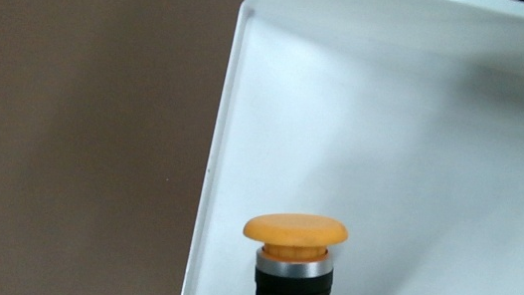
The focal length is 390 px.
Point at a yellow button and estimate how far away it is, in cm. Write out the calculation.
Position in the image: (296, 238)
Opposite edges: (250, 237), (346, 237)
Apparent size = 346 - 250 = 96 px
Real size ~ 3.6 cm
Depth = focal length * real size / apparent size = 390 * 3.6 / 96 = 14.6 cm
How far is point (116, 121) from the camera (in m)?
0.402
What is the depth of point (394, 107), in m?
0.238
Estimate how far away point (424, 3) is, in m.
0.147
